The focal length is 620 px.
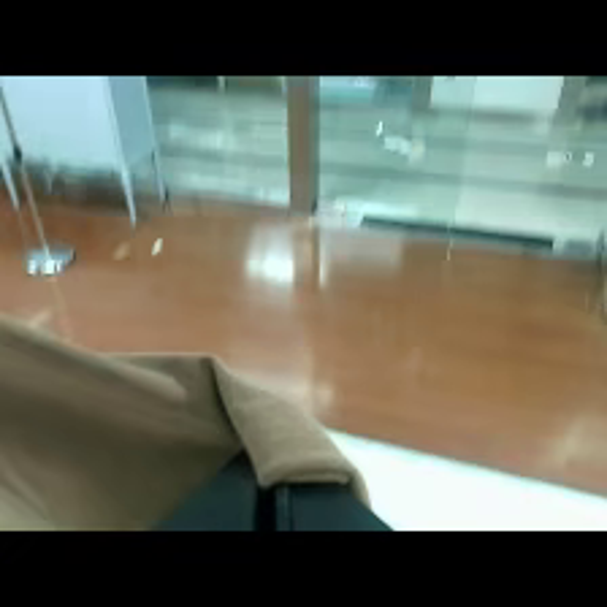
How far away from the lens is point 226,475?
16.4 cm

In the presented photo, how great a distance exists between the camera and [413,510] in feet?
2.848

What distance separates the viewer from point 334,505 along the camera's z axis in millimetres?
144

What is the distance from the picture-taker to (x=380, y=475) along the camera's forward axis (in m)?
0.920

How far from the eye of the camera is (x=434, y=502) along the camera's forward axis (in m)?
0.877

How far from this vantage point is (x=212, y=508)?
0.465 feet
